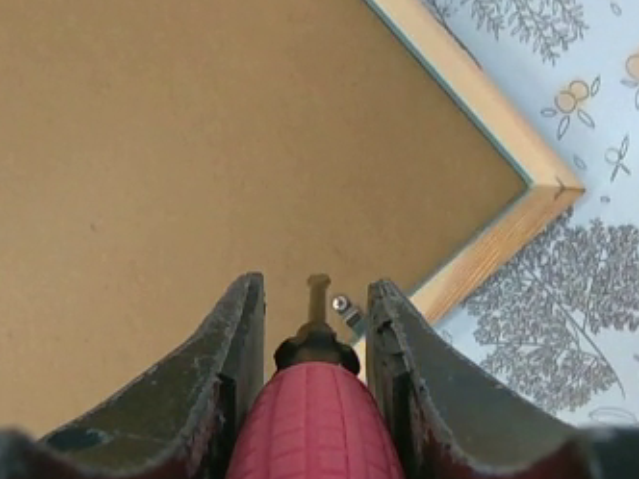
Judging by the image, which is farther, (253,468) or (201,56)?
(201,56)

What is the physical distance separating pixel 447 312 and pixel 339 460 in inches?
9.44

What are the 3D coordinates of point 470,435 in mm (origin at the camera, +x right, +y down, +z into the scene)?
(15, 20, 76)

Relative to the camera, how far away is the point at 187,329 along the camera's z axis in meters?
0.326

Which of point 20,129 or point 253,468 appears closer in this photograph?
point 253,468

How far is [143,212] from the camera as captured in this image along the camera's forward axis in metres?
0.326

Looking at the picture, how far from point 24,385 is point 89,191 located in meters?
0.088

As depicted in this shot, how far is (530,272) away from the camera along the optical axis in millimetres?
331

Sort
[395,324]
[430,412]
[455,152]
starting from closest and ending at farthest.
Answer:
1. [430,412]
2. [395,324]
3. [455,152]

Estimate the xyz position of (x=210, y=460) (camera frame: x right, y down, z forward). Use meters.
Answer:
(-0.012, 0.023, 0.081)

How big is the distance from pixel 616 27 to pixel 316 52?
13.5 cm

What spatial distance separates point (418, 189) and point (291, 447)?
235mm

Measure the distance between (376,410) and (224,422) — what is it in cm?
2.7

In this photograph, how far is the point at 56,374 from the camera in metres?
0.327

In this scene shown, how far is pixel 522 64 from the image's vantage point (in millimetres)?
332

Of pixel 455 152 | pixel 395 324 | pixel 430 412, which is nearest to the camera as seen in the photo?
pixel 430 412

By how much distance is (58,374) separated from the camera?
327 millimetres

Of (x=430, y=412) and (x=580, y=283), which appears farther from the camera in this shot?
(x=580, y=283)

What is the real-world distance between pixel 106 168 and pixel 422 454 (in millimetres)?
277

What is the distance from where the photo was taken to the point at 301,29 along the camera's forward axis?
325 mm

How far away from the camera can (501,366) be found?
331 mm

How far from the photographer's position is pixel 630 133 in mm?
330

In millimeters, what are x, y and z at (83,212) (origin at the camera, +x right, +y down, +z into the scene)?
(-102, -12, 327)
